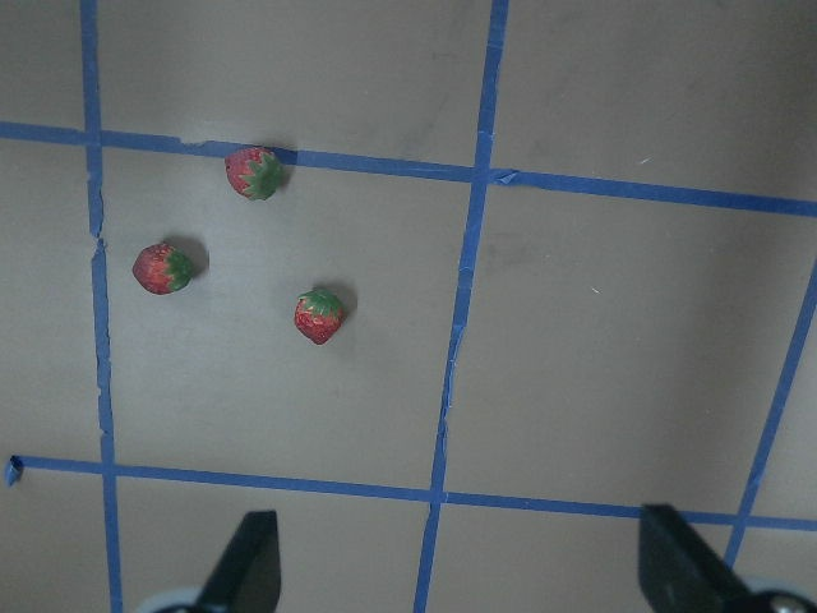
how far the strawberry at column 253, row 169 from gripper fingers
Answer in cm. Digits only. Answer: 25.4
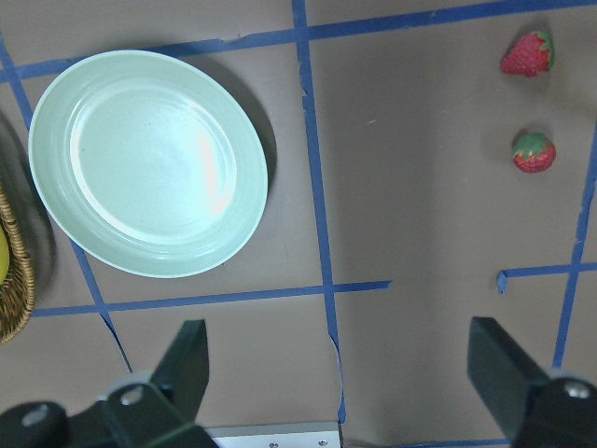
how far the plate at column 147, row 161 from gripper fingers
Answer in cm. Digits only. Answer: 27.5
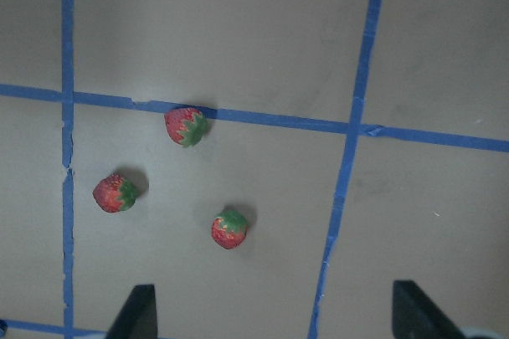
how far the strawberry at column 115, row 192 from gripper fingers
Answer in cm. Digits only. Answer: 19.8
